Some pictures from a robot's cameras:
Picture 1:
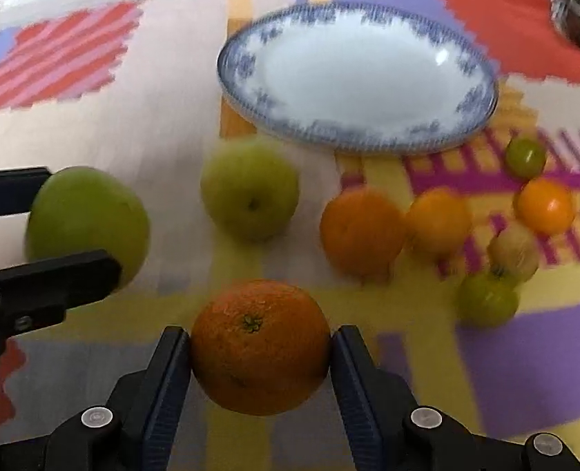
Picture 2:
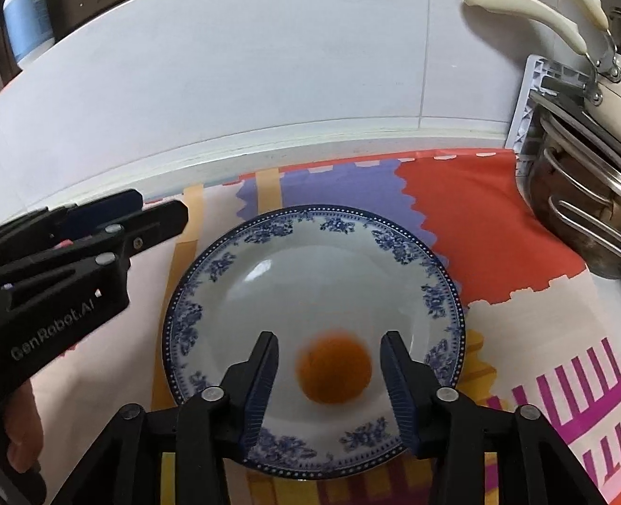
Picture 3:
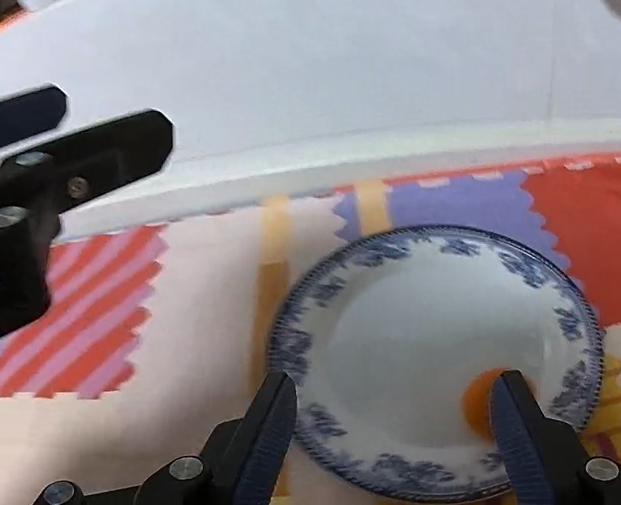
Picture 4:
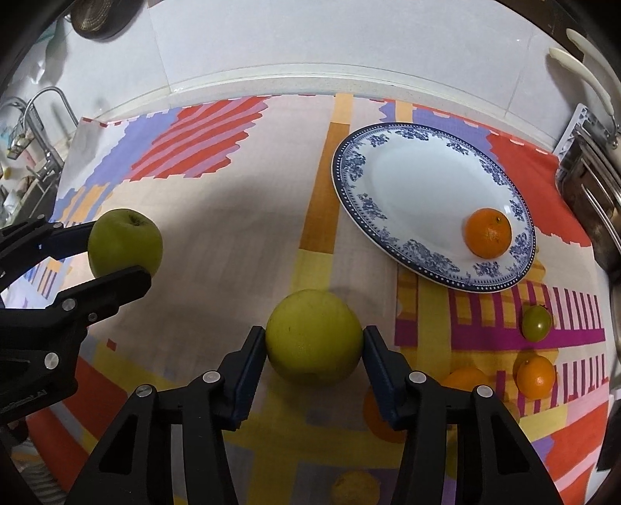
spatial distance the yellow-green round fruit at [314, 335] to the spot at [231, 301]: 81mm
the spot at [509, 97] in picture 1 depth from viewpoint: 304mm
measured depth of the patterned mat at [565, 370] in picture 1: 168mm
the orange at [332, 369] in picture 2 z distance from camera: 179mm
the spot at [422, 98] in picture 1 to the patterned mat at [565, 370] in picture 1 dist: 210mm
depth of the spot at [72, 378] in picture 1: 173mm
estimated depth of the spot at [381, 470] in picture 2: 133mm
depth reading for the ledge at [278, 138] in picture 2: 301mm
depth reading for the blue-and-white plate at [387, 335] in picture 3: 303mm
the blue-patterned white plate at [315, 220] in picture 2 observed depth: 261mm
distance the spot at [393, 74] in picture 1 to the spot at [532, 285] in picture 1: 197mm
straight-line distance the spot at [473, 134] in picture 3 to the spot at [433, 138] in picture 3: 39mm
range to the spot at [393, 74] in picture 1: 315mm
